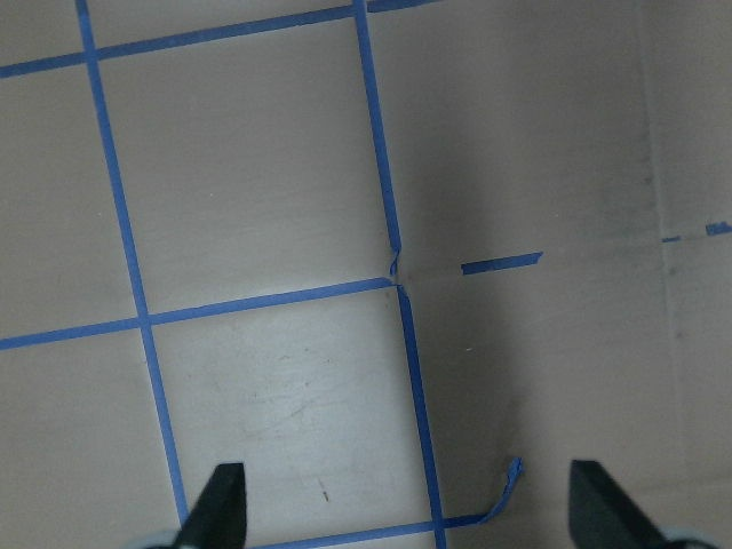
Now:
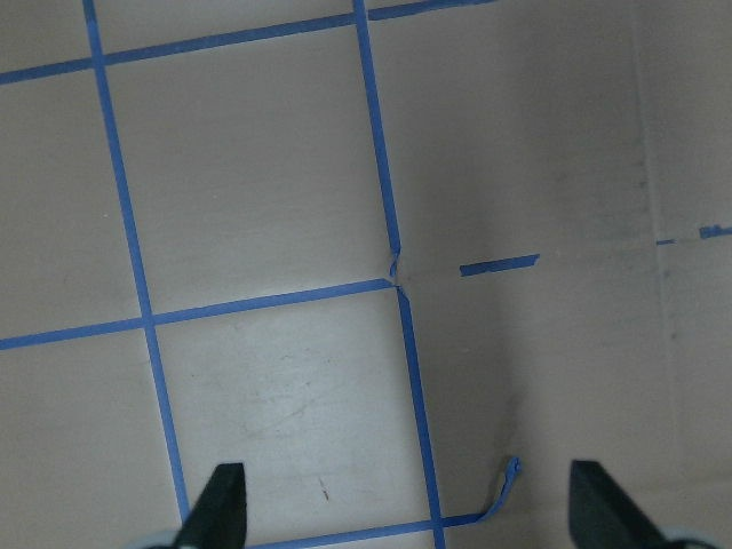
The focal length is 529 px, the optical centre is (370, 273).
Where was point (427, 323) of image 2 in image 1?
[428, 322]
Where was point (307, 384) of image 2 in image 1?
[306, 385]
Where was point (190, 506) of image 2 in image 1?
[189, 506]
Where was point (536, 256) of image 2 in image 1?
[539, 254]
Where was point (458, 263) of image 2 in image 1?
[459, 262]
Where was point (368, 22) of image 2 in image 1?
[368, 14]
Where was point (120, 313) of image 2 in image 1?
[116, 314]
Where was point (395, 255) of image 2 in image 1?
[395, 254]
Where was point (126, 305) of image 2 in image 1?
[121, 305]
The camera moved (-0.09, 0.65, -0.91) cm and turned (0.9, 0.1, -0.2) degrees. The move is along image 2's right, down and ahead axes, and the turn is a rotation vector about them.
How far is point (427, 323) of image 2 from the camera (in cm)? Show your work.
Same point in image 1: (428, 322)
Lens distortion: small
Corrected for the turn = (428, 322) rotated by (-0.9, -0.1, 0.2) degrees = (427, 331)
Shift in y = 331 - 323 = 8 px, too small to triangulate
Depth ≈ 49.9 cm
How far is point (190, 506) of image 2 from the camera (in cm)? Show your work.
Same point in image 1: (189, 506)
Lens distortion: small
Corrected for the turn = (189, 506) rotated by (-0.9, -0.1, 0.2) degrees = (186, 515)
Shift in y = 515 - 506 = 9 px, too small to triangulate
Depth ≈ 51.6 cm
